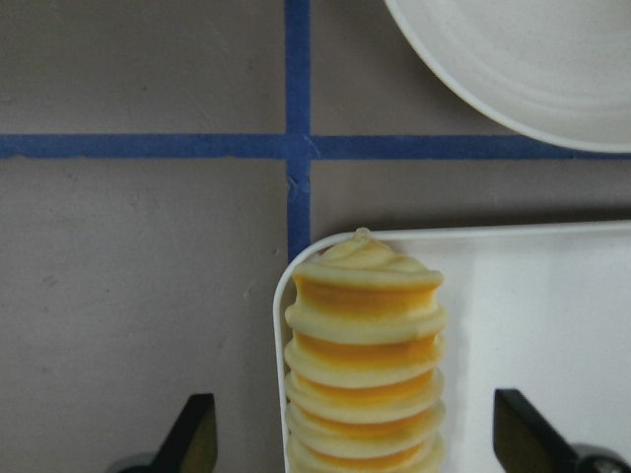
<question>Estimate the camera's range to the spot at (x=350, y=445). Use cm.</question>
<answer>Approx. 17.4 cm.</answer>
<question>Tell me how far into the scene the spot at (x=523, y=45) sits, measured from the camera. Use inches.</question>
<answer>Approx. 6.9 in.</answer>
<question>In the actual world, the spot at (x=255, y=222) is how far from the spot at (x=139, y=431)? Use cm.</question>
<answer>Approx. 12.2 cm.</answer>
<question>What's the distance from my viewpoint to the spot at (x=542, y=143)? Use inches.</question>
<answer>Approx. 7.5 in.</answer>
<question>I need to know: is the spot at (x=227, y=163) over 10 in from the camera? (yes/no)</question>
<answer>No.</answer>
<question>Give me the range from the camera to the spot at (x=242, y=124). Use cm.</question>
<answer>Approx. 18.7 cm.</answer>
